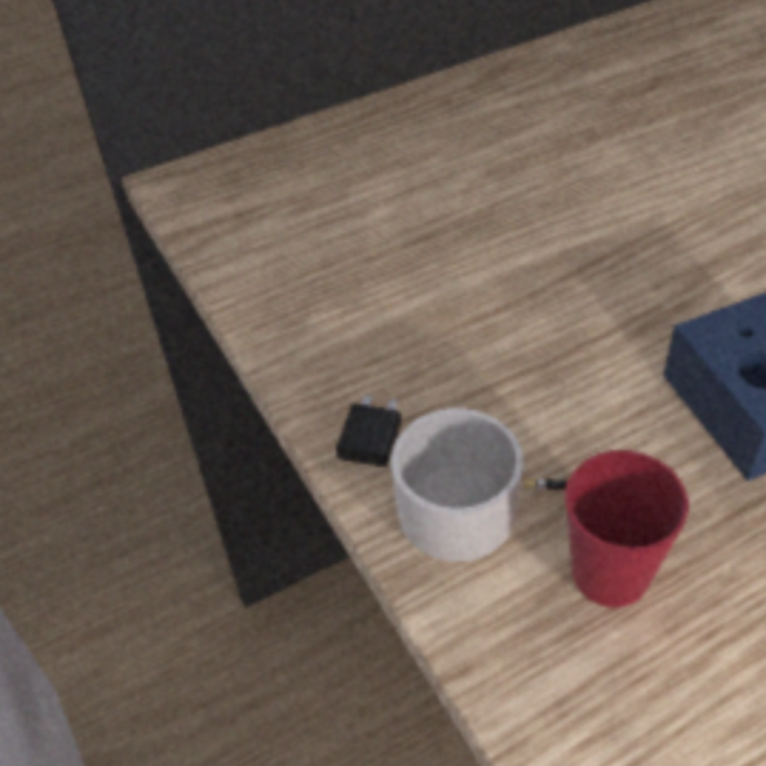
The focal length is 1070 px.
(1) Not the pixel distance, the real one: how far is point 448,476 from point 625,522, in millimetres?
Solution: 148
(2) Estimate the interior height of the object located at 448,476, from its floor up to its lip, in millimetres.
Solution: 66
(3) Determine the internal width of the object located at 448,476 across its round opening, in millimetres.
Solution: 87
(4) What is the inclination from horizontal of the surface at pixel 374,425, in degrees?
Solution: 1
